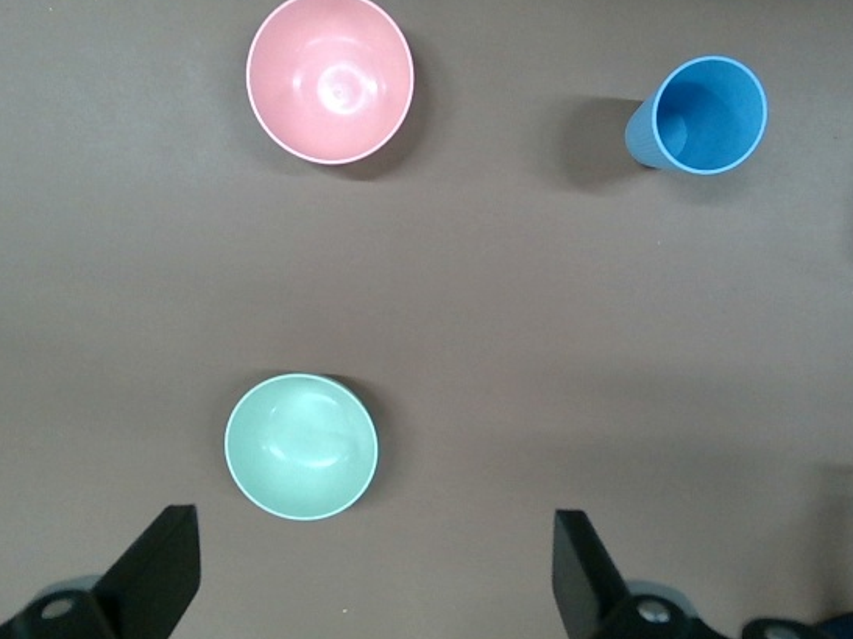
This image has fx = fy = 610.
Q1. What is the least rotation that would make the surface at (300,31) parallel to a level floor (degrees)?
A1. 51

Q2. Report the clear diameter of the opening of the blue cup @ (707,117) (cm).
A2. 8

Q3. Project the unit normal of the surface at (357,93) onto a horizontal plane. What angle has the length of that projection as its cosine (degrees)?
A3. 84

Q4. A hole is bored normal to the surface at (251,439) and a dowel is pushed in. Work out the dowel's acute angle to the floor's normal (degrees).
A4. 47

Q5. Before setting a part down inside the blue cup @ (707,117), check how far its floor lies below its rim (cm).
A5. 10

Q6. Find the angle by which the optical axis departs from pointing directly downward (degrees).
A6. 10

